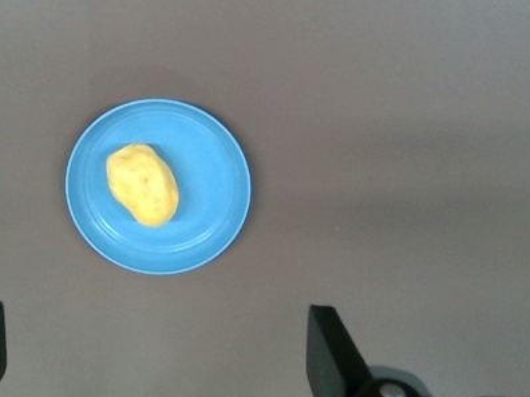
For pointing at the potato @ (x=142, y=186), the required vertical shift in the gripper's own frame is down.
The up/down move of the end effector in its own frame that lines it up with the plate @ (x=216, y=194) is 5.9 centimeters down.
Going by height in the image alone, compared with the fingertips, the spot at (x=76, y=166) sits higher.
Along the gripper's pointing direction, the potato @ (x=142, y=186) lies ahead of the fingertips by 35.1 centimeters.
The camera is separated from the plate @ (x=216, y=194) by 56.8 centimeters.
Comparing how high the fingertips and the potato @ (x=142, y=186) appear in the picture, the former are lower.
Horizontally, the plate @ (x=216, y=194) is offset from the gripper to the right.
